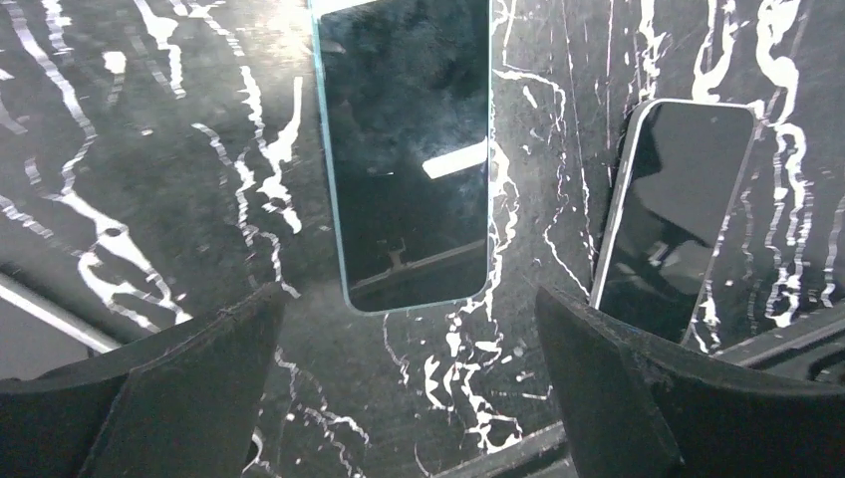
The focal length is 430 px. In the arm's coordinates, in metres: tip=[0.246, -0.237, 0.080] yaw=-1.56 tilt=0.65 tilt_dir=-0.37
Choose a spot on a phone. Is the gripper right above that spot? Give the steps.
Phone: at (400, 49)
Spot straight below the gripper: (376, 247)
Offset right in the image ≈ 0.010 m
Offset up in the image ≈ 0.086 m
Image right, in the arm's axes = (cos(yaw), sin(yaw)) = (cos(-1.56), sin(-1.56)) = (0.011, -1.000)
Image up, in the arm's axes = (-sin(yaw), cos(yaw)) = (1.000, 0.011)
Move = offset right × image right + offset up × image up = 0.010 × (0.011, -1.000) + 0.086 × (1.000, 0.011) = (0.086, -0.009) m
Goal = tip + move = (0.246, -0.237) + (0.086, -0.009) = (0.332, -0.246) m
Distance to move = √(0.086² + (-0.009)²) = 0.086 m
Lined up (within 0.02 m)? 0.086 ≥ 0.02, so no
